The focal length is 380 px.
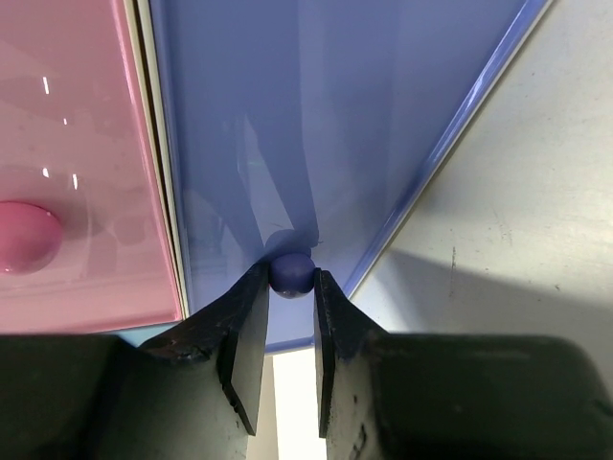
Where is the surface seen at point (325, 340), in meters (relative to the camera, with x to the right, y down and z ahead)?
(0.004, 0.022, 0.077)

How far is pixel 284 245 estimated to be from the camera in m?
0.136

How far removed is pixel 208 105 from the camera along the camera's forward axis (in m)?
0.081

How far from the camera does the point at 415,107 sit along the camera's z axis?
0.098 meters

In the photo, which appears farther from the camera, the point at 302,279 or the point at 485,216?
the point at 302,279

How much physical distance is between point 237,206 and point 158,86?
43 mm

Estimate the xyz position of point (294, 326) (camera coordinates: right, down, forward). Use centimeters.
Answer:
(-0.7, 5.2, 21.0)

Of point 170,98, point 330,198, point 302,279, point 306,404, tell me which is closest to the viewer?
point 170,98

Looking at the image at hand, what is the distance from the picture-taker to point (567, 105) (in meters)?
0.079

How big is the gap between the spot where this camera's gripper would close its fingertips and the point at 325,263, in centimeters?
1.5

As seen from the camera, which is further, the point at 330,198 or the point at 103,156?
the point at 330,198

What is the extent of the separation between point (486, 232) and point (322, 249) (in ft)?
0.200

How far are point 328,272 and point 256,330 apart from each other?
38 millimetres

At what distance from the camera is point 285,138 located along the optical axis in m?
0.095

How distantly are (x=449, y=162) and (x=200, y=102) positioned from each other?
76 millimetres

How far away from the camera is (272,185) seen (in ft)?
0.354

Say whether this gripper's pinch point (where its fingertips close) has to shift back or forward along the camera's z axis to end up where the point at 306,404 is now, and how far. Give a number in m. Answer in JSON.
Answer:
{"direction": "forward", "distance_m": 0.151}

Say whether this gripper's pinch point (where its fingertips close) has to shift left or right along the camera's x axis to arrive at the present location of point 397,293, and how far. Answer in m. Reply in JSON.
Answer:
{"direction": "right", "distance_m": 0.043}

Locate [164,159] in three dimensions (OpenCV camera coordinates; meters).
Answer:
(-0.034, -0.018, 0.089)

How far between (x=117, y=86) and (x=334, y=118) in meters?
0.049

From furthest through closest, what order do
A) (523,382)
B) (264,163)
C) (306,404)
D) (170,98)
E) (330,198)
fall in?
(306,404), (330,198), (264,163), (170,98), (523,382)

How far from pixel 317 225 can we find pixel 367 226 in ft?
0.070

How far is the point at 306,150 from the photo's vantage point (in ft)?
0.329

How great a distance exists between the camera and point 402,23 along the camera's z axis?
78mm

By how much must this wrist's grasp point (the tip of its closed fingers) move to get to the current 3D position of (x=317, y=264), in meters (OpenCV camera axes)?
(0.011, -0.004, 0.005)

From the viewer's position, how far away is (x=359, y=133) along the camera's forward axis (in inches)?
3.96

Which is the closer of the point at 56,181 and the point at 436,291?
the point at 56,181
